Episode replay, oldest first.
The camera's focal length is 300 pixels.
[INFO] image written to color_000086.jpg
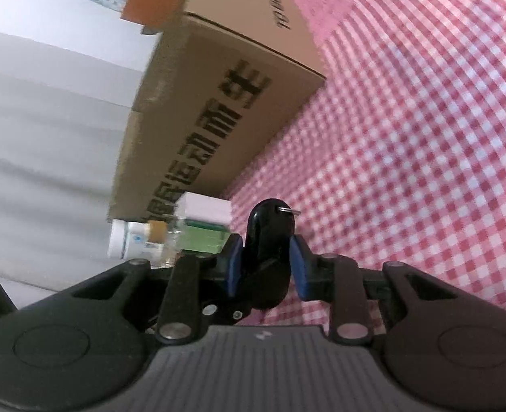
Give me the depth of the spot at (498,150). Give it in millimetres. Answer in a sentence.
Along the camera's viewing axis, the spot at (498,150) is 104mm out.
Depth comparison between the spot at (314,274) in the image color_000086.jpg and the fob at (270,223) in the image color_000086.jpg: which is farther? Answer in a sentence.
From the camera's viewpoint, the farther of the spot at (314,274) in the image color_000086.jpg and the fob at (270,223) in the image color_000086.jpg is the fob at (270,223) in the image color_000086.jpg.
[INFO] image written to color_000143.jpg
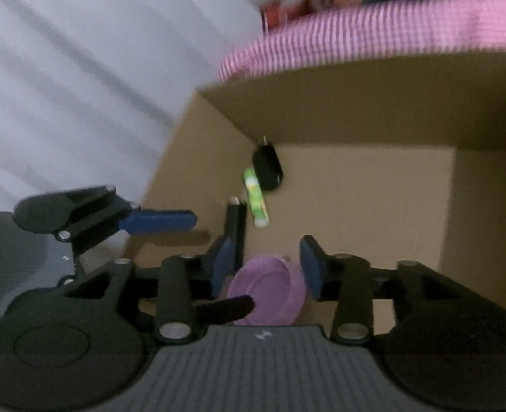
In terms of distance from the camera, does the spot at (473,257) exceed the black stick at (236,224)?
no
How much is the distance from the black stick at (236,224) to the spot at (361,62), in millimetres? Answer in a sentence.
The direct distance between the black stick at (236,224) and the spot at (361,62) works out to 207mm.
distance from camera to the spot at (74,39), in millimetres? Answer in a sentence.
From where the picture was taken, the spot at (74,39) is about 893mm away.
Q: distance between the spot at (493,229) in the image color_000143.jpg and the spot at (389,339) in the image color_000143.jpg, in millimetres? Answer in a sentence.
The distance of the spot at (493,229) in the image color_000143.jpg from the spot at (389,339) in the image color_000143.jpg is about 208mm.
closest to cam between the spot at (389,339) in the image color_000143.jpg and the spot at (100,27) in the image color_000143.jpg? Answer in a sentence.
In the depth comparison of the spot at (389,339) in the image color_000143.jpg and the spot at (100,27) in the image color_000143.jpg, the closer one is the spot at (389,339) in the image color_000143.jpg.
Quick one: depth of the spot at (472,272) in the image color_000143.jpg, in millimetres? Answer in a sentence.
The range from the camera to the spot at (472,272) in the image color_000143.jpg is 186mm.
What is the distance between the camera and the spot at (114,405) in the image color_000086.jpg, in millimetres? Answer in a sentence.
The camera is separated from the spot at (114,405) in the image color_000086.jpg by 37mm.
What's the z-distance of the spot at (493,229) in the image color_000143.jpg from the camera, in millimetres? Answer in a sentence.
The depth of the spot at (493,229) in the image color_000143.jpg is 184mm.
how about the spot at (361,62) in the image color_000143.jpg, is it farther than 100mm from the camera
yes
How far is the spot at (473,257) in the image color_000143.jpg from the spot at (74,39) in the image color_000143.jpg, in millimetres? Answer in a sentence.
Measured point to point, the spot at (473,257) in the image color_000143.jpg and the spot at (74,39) in the image color_000143.jpg are 1315mm apart.
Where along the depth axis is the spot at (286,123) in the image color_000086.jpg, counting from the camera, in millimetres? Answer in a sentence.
The spot at (286,123) in the image color_000086.jpg sits 264mm from the camera.
